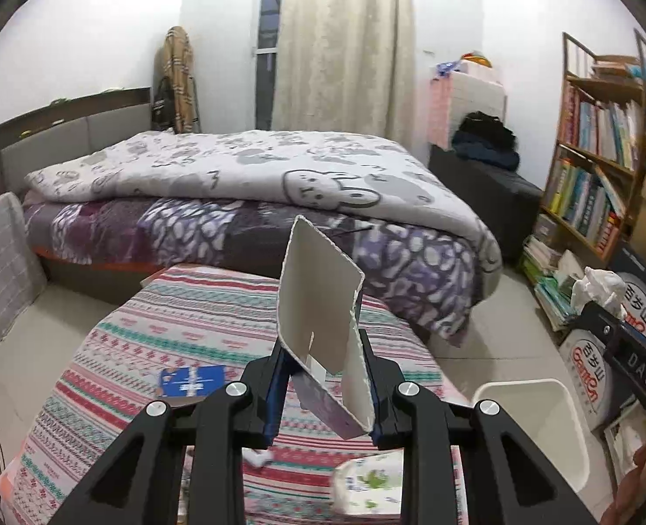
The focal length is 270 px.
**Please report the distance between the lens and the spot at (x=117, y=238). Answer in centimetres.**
Roughly 55.9 centimetres

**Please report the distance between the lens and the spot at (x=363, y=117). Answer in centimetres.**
Roughly 213.3 centimetres

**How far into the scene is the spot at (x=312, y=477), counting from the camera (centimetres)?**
Roughly 22.1 centimetres

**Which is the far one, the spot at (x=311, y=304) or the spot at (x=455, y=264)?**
The spot at (x=455, y=264)

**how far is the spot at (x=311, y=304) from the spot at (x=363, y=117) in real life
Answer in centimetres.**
Roughly 243.5 centimetres

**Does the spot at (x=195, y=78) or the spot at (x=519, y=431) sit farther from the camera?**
The spot at (x=195, y=78)

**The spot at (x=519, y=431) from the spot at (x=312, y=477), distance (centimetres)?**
Roughly 26.1 centimetres

